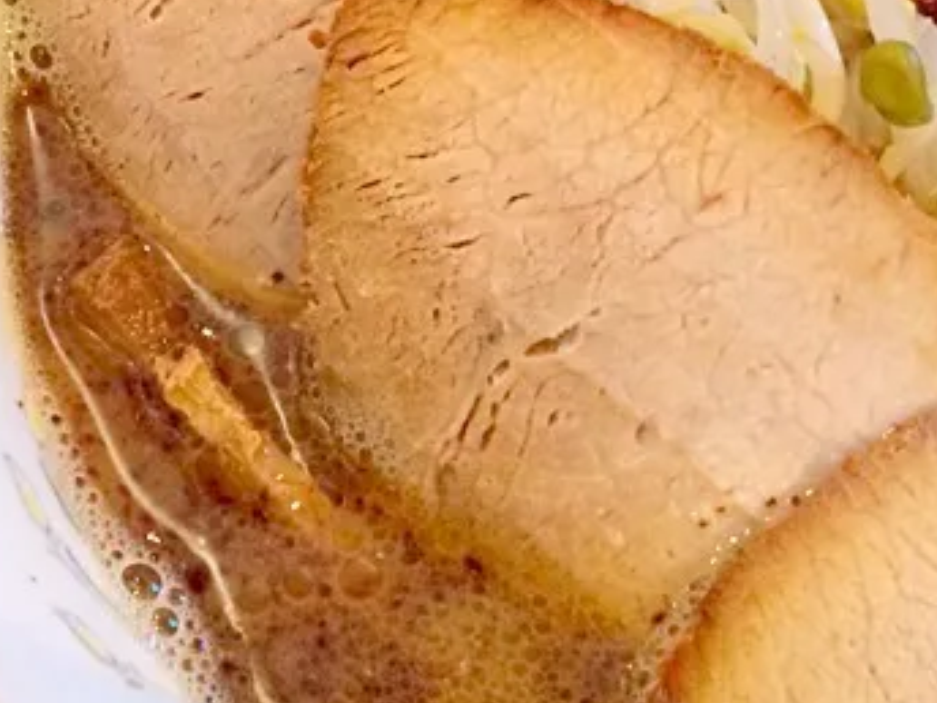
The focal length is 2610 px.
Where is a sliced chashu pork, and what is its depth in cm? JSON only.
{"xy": [606, 279], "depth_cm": 23.9}
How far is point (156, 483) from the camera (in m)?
0.25
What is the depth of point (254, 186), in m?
0.25
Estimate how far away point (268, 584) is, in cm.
24.3
